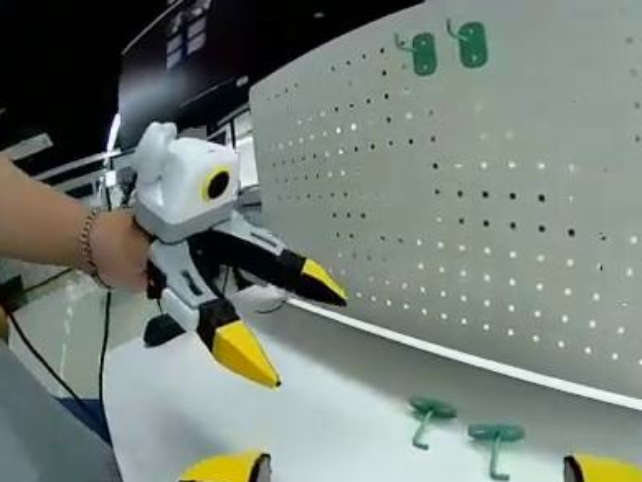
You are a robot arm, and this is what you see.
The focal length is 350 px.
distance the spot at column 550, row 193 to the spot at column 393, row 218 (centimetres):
17
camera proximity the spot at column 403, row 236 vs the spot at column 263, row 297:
spot at column 403, row 236
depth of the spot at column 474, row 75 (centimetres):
26
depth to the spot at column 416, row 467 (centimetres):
21
